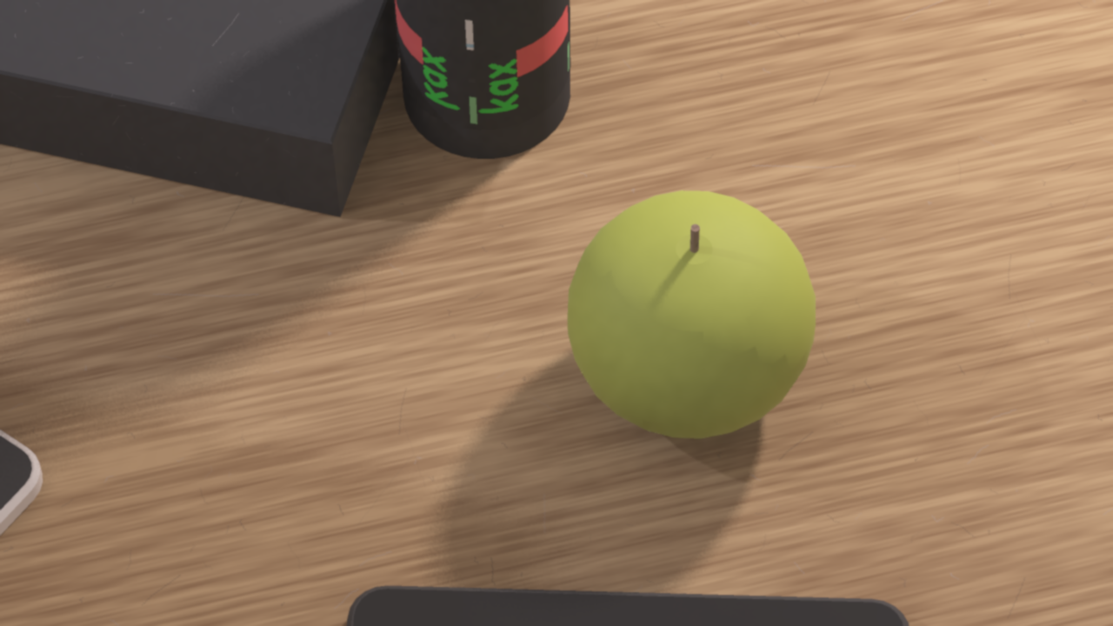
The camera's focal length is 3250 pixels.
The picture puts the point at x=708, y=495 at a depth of 922 millimetres.
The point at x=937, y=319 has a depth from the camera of 955 millimetres.
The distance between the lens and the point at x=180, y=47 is 965 millimetres.
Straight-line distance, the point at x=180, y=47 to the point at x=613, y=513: 192 millimetres.
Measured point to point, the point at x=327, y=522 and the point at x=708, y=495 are 108 millimetres apart.
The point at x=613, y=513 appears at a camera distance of 919 millimetres.
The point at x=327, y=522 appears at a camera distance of 918 millimetres.
